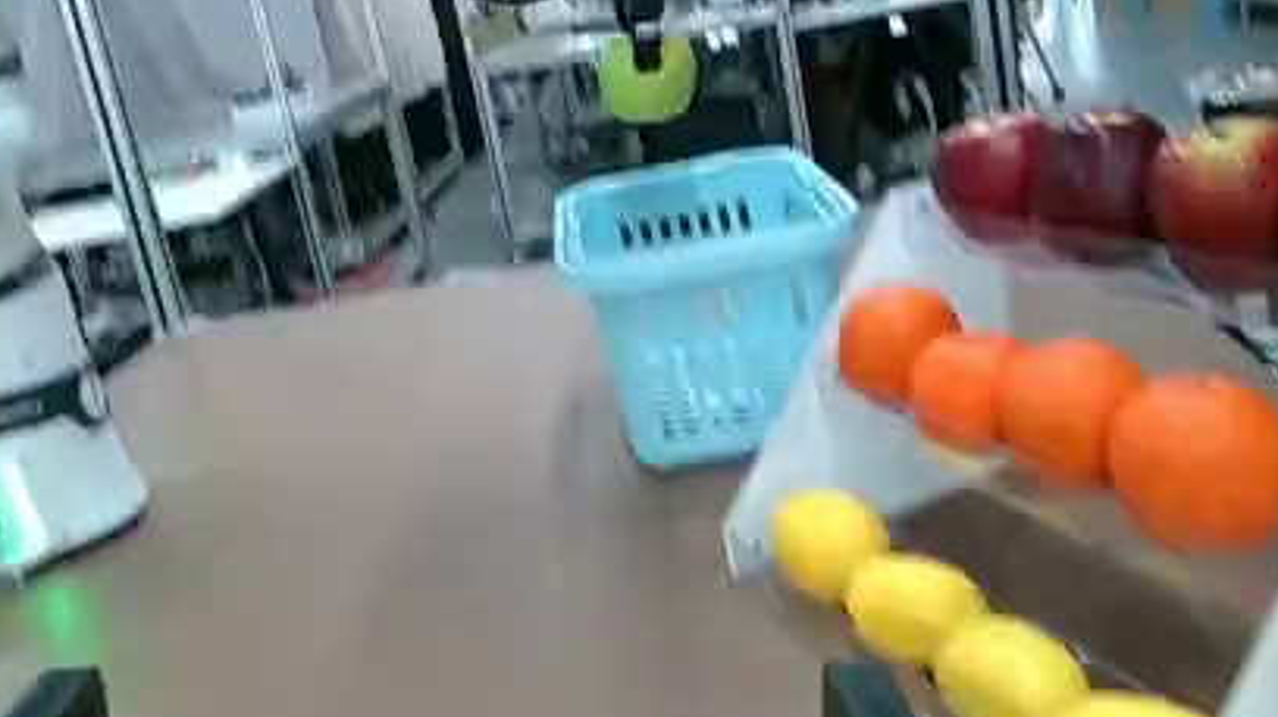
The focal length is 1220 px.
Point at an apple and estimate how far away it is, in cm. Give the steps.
Location: (1223, 176)
Endpoints: (1202, 284), (1240, 116)
Apparent size = sqrt((1240 - 1202)^2 + (284 - 116)^2) = 172 px
Actual size: about 8.1 cm
Distance from the camera = focal length * actual size / apparent size = 1220 * 8.1 / 172 = 57.5 cm
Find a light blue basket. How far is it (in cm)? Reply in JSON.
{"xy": [703, 261], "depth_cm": 85.2}
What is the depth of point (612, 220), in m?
1.170
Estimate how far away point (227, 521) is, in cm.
104.4
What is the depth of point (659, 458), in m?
0.942
